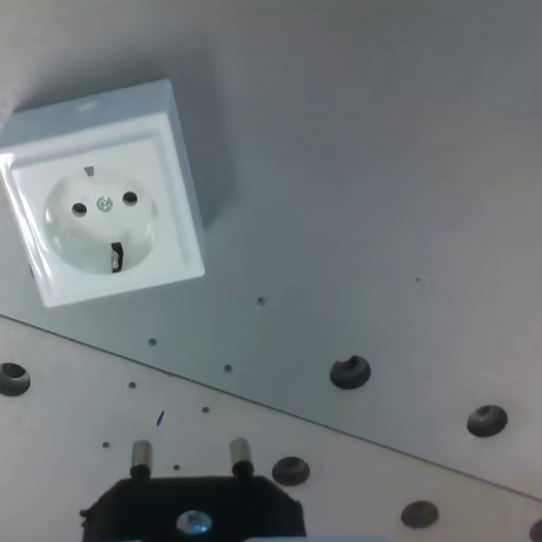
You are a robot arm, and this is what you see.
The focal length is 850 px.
(1) Give your best guess for how wide the white socket is.
[1] 0.131 m [2] 0.061 m
Solution: [2]
(2) Would you say the grey metal plate at column 402, row 161 or the white socket is farther from the camera?
[1] the white socket [2] the grey metal plate
Solution: [2]
